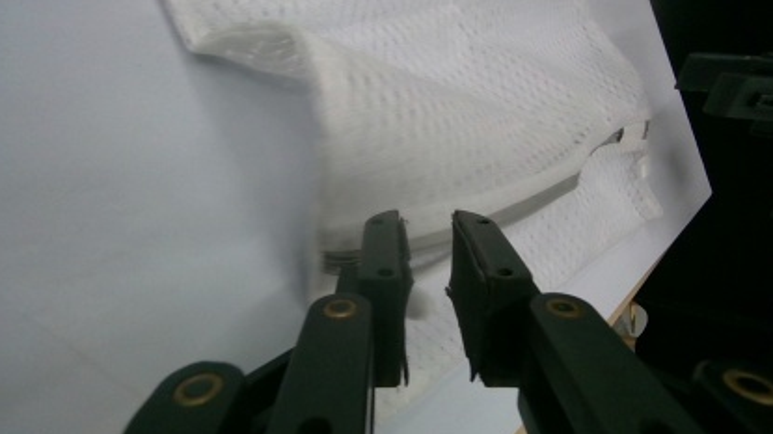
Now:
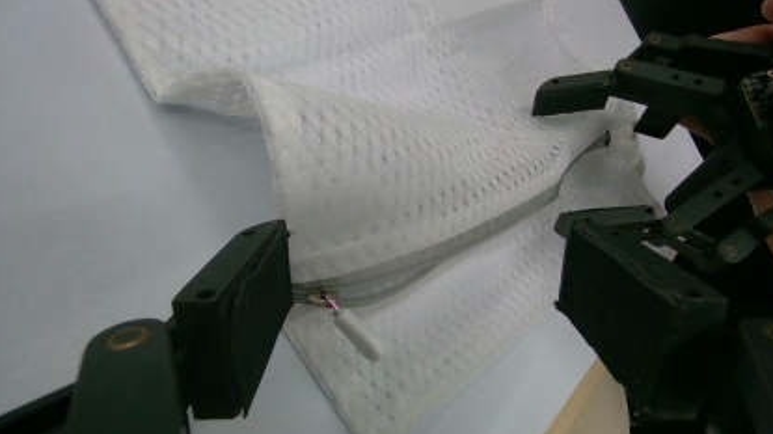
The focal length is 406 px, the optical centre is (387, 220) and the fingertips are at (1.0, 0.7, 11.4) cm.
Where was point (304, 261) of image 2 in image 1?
[338, 229]
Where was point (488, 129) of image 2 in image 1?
[516, 112]
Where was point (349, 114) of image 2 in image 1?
[392, 81]
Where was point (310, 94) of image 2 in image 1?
[355, 56]
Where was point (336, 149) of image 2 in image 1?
[381, 116]
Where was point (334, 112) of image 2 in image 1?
[379, 77]
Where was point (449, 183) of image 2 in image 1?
[485, 161]
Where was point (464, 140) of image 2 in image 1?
[496, 120]
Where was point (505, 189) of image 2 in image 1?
[534, 172]
